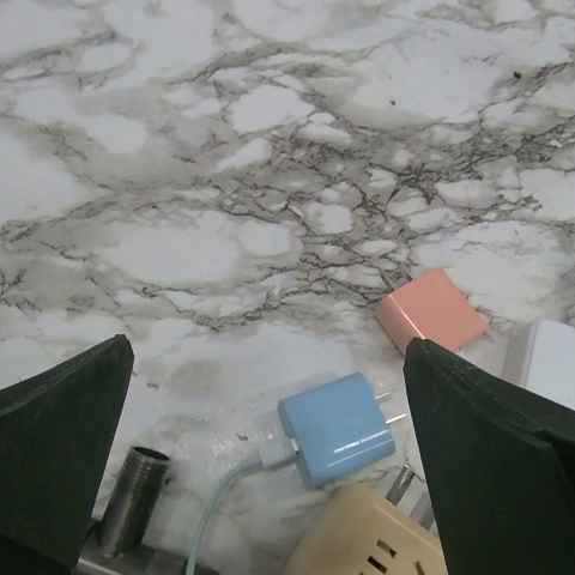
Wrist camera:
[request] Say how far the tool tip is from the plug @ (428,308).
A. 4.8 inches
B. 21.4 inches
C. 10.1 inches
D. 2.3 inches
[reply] A
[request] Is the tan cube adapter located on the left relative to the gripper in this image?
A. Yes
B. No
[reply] B
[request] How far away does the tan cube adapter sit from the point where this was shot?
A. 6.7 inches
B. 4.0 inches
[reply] A
